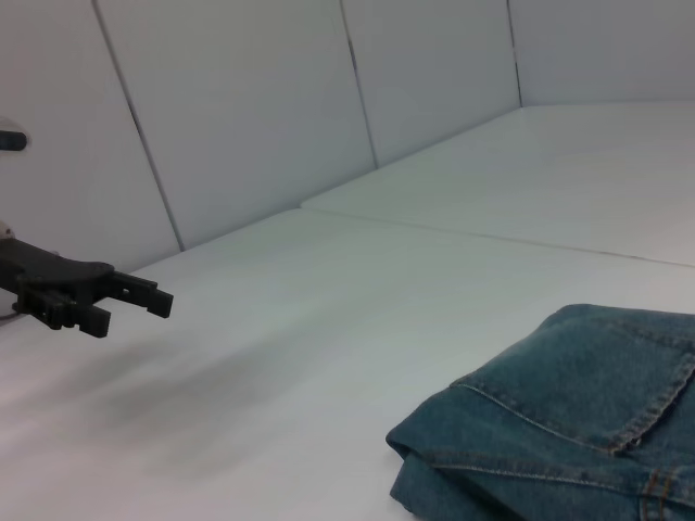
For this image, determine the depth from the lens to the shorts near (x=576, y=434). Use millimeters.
~371 millimeters

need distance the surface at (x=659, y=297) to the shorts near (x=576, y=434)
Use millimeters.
~215 millimeters

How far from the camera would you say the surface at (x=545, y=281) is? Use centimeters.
~61.1 centimeters

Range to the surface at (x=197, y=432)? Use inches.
~20.0 inches

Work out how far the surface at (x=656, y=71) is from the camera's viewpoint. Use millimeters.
~1144 millimeters

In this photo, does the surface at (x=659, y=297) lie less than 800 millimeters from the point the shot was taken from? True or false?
true

